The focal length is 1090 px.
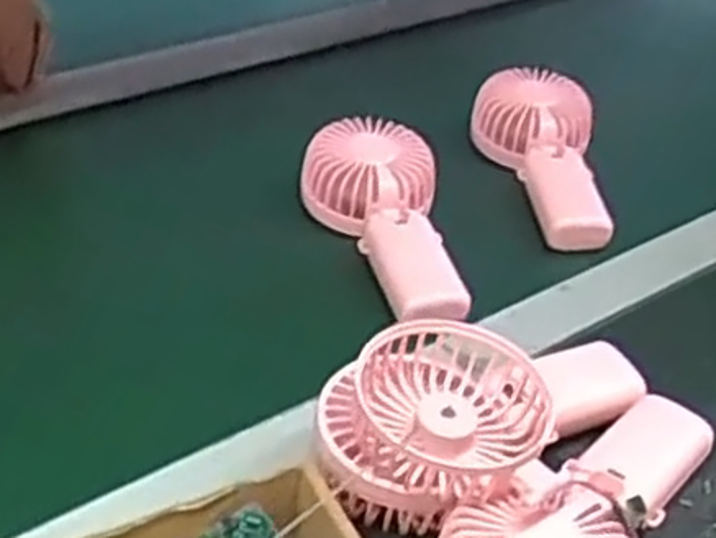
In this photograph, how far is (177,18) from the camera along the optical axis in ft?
4.10

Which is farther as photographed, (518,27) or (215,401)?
(518,27)

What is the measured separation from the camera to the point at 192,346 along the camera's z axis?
67.9cm

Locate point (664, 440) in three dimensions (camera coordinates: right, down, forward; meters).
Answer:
(0.153, 0.085, 0.531)

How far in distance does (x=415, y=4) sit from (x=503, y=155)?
24.2cm

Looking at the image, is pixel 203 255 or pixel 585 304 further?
pixel 585 304

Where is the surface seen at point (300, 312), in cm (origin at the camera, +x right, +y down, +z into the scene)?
(-3.4, 2.6, 66.4)

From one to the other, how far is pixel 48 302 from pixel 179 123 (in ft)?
0.59

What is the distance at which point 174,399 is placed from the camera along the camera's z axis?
694 mm

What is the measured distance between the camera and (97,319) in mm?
678

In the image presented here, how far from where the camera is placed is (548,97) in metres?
0.77

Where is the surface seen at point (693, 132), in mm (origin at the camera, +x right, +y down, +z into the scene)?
(408, -167, 1301)

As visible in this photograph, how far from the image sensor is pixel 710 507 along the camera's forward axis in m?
0.53

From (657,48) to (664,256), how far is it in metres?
0.49

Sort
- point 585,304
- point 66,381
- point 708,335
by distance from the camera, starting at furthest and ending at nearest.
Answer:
point 585,304, point 66,381, point 708,335

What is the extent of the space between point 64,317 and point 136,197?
85 millimetres

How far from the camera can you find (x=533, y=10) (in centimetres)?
103.3

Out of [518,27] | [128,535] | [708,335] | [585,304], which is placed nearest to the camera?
[128,535]

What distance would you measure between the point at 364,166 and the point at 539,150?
138mm

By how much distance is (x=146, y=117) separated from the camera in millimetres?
792

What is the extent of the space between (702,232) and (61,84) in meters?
0.47

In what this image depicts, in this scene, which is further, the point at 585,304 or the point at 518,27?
the point at 518,27

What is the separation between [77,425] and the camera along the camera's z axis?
70.1 centimetres
